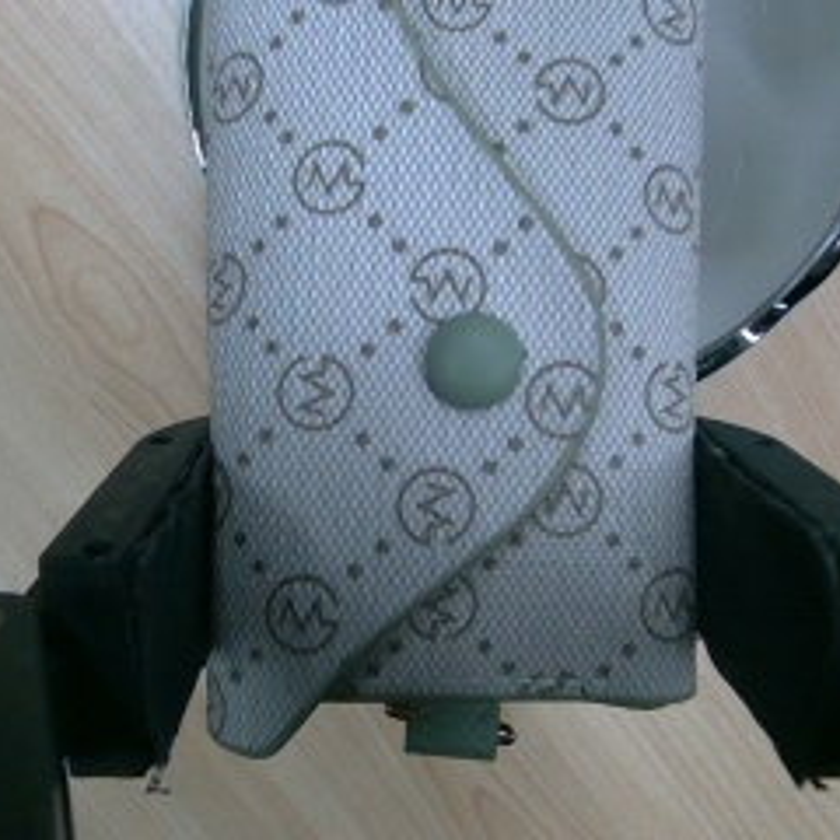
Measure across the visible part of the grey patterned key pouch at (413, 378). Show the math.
True size ~ 5.5 cm
Edges: (211, 378), (691, 378)
Size in the image = 691 - 211 = 480 px
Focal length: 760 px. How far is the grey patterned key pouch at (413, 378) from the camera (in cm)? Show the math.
Distance from the camera = focal length * true size / size in the image = 760 * 5.5 / 480 = 8.7 cm
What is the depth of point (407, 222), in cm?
8.3
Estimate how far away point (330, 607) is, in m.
0.084
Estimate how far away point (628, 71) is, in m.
0.084
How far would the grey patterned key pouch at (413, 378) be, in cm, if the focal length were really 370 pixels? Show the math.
Distance from the camera = focal length * true size / size in the image = 370 * 5.5 / 480 = 4.2 cm
